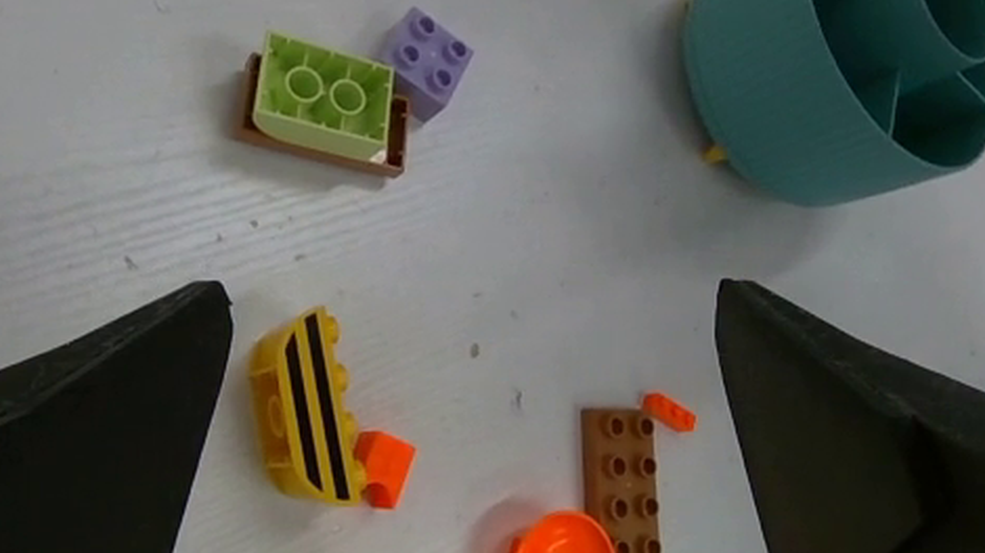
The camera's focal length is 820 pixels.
If the robot picked up the purple brick located at 430,59, which horizontal direction would it need to carry it to reach the teal divided bowl located at 885,97?
Answer:
Right.
Would going 10 centimeters forward take the gripper's fingertips beyond the teal divided bowl located at 885,97? (yes/no)
Answer:
No.
Will moving the gripper forward by 30 centimeters undershoot the purple brick located at 430,59 at the fingertips? (yes/no)
Answer:
No.
